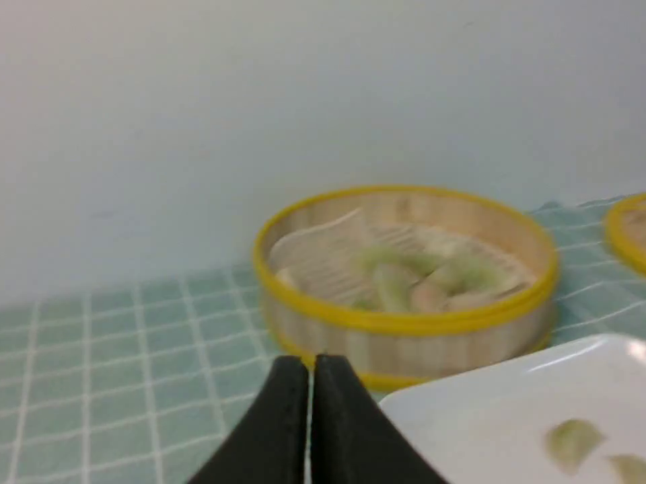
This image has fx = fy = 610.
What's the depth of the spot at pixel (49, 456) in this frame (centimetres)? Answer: 39.5
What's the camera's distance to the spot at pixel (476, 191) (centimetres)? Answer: 69.1
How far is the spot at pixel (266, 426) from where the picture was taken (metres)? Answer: 0.087
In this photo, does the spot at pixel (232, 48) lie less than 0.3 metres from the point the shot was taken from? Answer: No.
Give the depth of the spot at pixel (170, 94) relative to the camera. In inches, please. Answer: 20.4
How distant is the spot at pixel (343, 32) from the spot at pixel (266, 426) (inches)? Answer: 20.1
